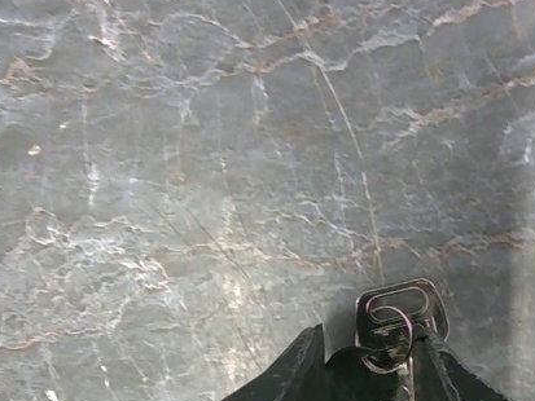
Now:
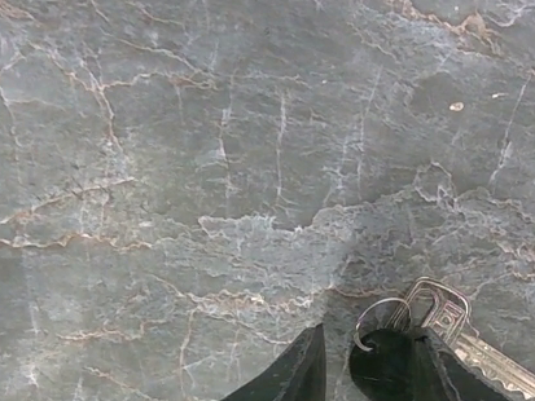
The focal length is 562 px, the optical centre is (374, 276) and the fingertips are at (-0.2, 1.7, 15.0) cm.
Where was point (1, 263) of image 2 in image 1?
out of view
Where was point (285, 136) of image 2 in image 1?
out of view
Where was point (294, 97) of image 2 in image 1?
out of view
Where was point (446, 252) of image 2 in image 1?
[79, 286]
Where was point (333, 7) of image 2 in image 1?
out of view
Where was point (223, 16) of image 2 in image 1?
out of view
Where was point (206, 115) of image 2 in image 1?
out of view
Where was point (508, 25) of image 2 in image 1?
[47, 56]
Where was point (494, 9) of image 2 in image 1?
[29, 47]
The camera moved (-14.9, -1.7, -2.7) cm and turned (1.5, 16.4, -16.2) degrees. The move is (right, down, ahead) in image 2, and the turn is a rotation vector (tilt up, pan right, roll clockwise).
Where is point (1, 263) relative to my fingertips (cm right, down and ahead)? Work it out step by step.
In image 1: out of view, so can't triangulate
Depth by eye ≈ 14.6 cm
Right of the camera = (x - centre x) * depth / focal length = (1 - 374) * 14.6 / 562 = -9.7 cm
Down from the camera = (y - centre y) * depth / focal length = (263 - 276) * 14.6 / 562 = -0.3 cm
Offset = (right, down, depth) - fingertips = (-9.7, -0.3, 14.6) - (-0.2, 1.7, 15.0) = (-9.5, -2.0, -0.4) cm
If I closed now, would that point be between the fingertips? no
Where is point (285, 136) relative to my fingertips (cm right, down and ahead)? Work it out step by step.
In image 1: out of view, so can't triangulate
Depth by eye ≈ 15.1 cm
Right of the camera = (x - centre x) * depth / focal length = (285 - 374) * 15.1 / 562 = -2.4 cm
Down from the camera = (y - centre y) * depth / focal length = (136 - 276) * 15.1 / 562 = -3.8 cm
Offset = (right, down, depth) - fingertips = (-2.4, -3.8, 15.1) - (-0.2, 1.7, 15.0) = (-2.2, -5.5, 0.1) cm
If I closed now, would that point be between the fingertips? no
